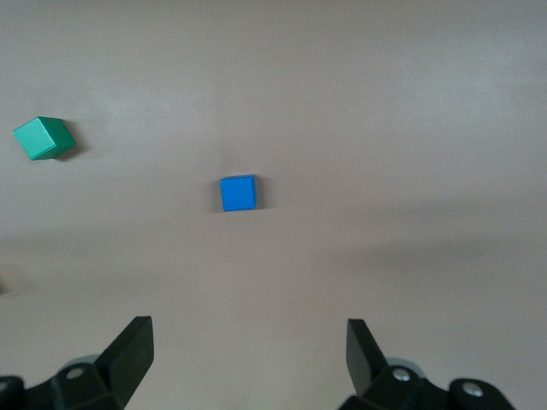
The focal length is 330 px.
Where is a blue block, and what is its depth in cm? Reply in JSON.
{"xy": [238, 191], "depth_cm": 49.8}
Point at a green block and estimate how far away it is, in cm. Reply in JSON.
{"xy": [44, 137], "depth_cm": 48.2}
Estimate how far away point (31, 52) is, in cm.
51.3
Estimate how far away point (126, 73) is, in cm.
51.8
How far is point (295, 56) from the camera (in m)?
0.510
